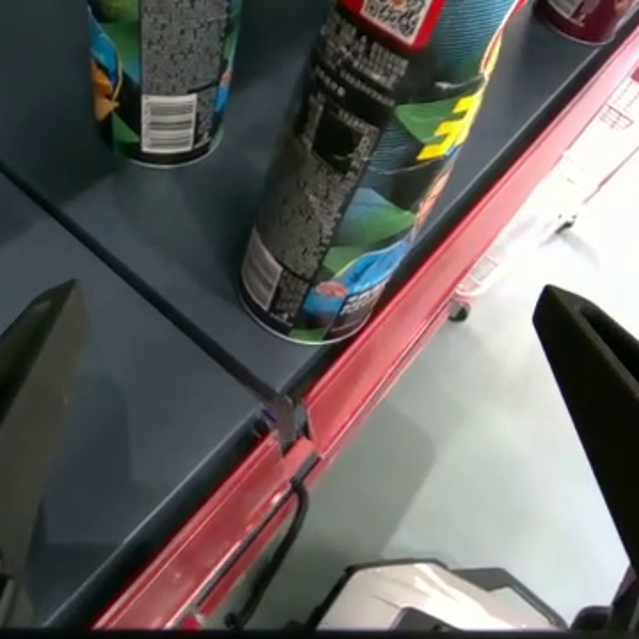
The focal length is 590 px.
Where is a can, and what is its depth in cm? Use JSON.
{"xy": [162, 41], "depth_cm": 24.3}
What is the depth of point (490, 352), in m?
1.48
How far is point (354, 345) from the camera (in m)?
0.27
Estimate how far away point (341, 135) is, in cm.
17.4
